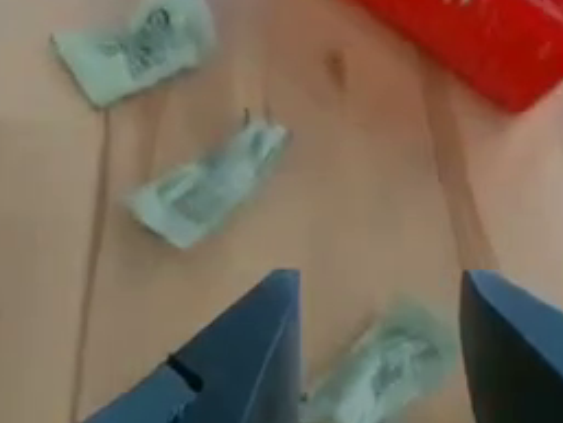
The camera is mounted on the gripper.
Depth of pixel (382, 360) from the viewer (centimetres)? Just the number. 20.9
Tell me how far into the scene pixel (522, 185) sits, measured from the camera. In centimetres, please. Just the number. 26.5
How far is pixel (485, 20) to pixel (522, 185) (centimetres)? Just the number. 6.3
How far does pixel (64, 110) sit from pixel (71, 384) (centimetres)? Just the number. 9.3
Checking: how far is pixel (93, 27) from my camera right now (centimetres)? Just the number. 26.2
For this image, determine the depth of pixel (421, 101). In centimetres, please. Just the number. 27.7
